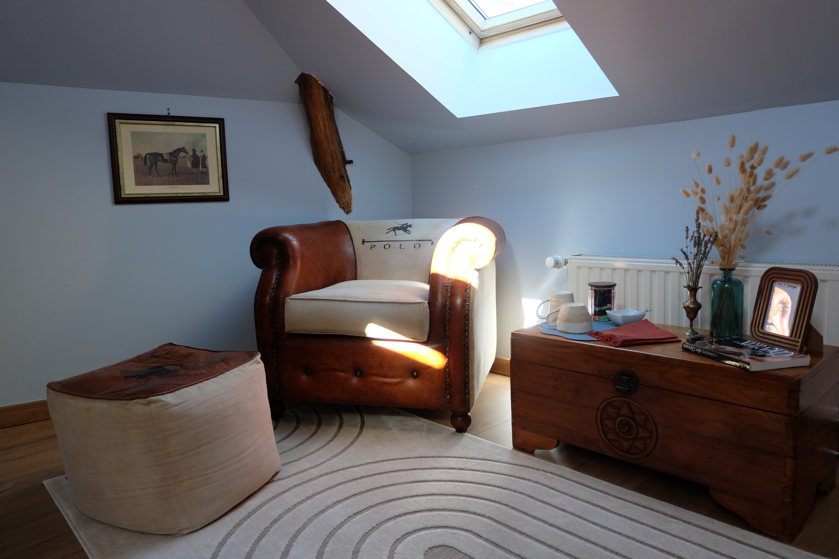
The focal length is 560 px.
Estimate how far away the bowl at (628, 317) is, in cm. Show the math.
Endpoints: (606, 313), (651, 308)
Actual size: about 15.9 cm
Size in the image = sqrt((651 - 606)^2 + (313 - 308)^2) = 45 px
Distance from the camera = focal length * actual size / size in the image = 560 * 15.9 / 45 = 197.9 cm
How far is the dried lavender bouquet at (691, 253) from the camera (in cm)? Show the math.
Endpoints: (696, 210), (689, 287)
Actual size: about 24.6 cm
Size in the image = sqrt((696 - 689)^2 + (287 - 210)^2) = 77 px
Distance from the camera = focal length * actual size / size in the image = 560 * 24.6 / 77 = 178.9 cm
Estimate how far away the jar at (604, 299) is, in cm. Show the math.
Endpoints: (602, 281), (602, 322)
Actual size: about 15.0 cm
Size in the image = 322 - 281 = 41 px
Distance from the camera = focal length * actual size / size in the image = 560 * 15.0 / 41 = 204.9 cm
